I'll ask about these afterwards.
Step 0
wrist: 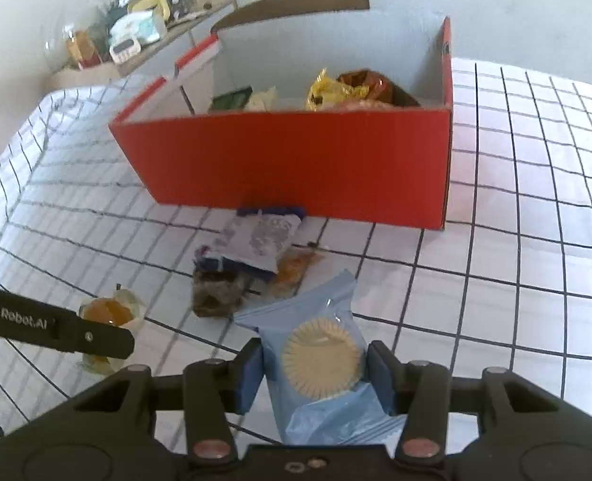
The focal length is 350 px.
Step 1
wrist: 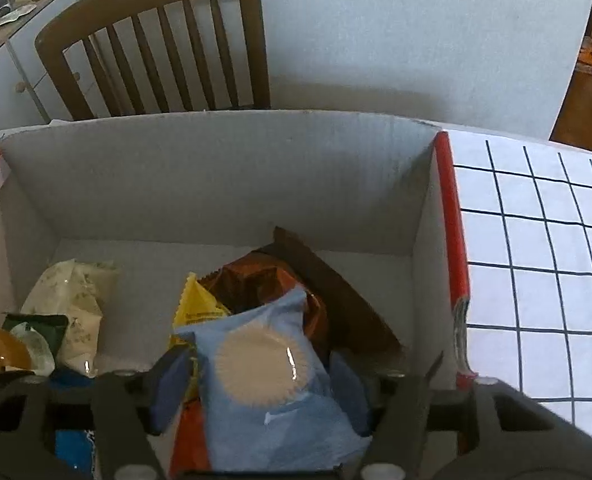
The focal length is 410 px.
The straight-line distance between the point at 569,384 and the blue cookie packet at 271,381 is 0.198 meters.
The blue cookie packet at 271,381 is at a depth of 0.153 meters.
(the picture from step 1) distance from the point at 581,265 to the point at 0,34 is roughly 0.988 meters
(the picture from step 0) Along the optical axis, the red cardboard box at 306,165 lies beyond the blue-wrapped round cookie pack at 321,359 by 0.111 meters.
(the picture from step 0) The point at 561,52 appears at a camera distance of 0.788 meters.
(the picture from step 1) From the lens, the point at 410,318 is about 0.245 meters away.
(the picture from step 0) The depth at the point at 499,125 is 0.320 meters.
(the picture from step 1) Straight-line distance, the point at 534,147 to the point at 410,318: 0.225 meters.
